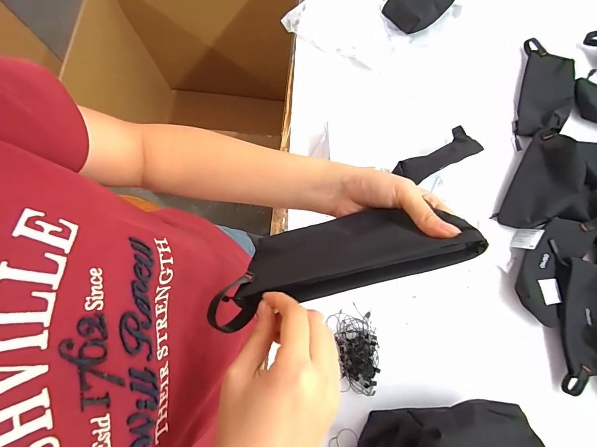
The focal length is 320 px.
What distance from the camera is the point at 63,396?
0.18 meters

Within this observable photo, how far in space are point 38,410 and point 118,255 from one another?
0.301 ft

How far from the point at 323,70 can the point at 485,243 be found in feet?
1.87

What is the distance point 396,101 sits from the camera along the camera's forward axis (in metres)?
0.64

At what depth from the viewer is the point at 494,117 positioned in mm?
636

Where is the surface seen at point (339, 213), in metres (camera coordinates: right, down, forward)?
(0.040, -0.010, 0.309)

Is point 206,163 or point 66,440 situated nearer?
point 66,440

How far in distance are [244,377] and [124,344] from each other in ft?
0.27

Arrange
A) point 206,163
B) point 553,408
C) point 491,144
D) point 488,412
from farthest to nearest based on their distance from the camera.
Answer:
1. point 491,144
2. point 553,408
3. point 488,412
4. point 206,163

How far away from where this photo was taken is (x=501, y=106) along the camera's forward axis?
64.3 centimetres

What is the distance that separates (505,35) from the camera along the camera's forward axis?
2.226 feet

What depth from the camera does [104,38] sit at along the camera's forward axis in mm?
1114

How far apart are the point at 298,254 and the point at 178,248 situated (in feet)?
0.34

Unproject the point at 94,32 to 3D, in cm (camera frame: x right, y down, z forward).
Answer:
(-70.4, -66.1, 109.3)

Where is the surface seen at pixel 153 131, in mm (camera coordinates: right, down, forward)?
(-147, -94, 321)

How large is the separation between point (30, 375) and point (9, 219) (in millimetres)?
84

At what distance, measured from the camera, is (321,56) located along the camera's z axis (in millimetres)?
677

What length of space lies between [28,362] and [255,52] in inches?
49.34

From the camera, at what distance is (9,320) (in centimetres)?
16.3

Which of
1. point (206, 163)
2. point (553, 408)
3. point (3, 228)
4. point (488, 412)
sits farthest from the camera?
point (553, 408)

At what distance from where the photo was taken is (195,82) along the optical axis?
1339 mm

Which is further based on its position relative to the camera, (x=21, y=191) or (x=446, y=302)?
(x=446, y=302)

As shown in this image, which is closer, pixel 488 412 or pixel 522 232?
pixel 488 412
